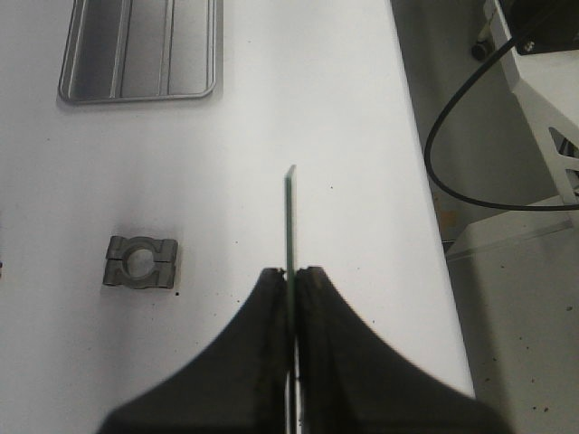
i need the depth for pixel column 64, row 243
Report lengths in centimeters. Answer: 36.3 centimeters.
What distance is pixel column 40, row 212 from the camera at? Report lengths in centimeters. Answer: It's roughly 37.5 centimeters from the lens.
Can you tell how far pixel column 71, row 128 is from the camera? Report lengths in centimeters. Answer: Depth: 40.6 centimeters.
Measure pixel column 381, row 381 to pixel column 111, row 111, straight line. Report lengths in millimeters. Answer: I'd say 404 millimeters.
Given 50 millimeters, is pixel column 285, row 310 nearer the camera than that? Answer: No
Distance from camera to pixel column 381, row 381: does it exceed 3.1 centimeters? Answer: Yes
